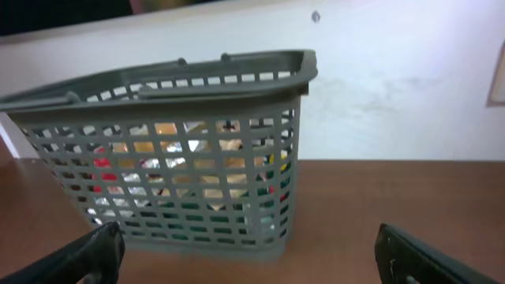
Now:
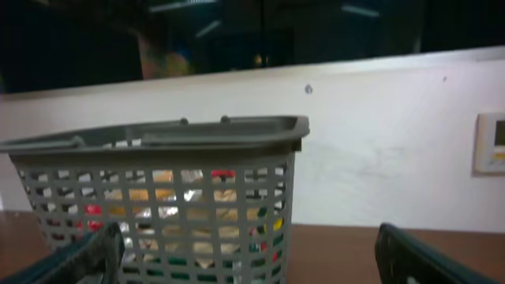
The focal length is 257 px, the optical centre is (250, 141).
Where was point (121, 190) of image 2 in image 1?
[126, 143]
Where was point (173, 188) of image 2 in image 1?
[177, 139]
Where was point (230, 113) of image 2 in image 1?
[230, 48]
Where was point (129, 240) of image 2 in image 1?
[141, 188]
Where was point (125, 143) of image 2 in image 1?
[124, 89]
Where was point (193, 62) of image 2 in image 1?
out of view
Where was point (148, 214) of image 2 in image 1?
[157, 165]
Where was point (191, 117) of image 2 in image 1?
[189, 56]
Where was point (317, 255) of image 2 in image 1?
[322, 188]
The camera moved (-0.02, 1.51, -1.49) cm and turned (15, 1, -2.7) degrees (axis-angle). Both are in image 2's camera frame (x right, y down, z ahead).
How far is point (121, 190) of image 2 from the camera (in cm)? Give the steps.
In image 1: (126, 143)
Lens distortion: small
With the camera's turn undone = (126, 143) rotated by (-15, -1, 2.7) degrees = (114, 206)
Disparity in y = 206 - 190 = 16 px
Pixels from centre = 206 - 141 = 65 px
Depth = (focal length * move down - pixels from centre * move ahead) / disparity = (257 * 1.51 - 65 * (-1.49)) / 16 = (388.07 - (-96.85)) / 16 = 484.92 / 16 = 30.3 cm
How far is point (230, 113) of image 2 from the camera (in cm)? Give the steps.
In image 1: (230, 48)
Lens distortion: small
With the camera's turn undone = (230, 48) rotated by (-15, -1, 2.7) degrees = (229, 118)
Disparity in y = 118 - 113 = 5 px, too small to triangulate
Depth by eye ≈ 63.7 cm
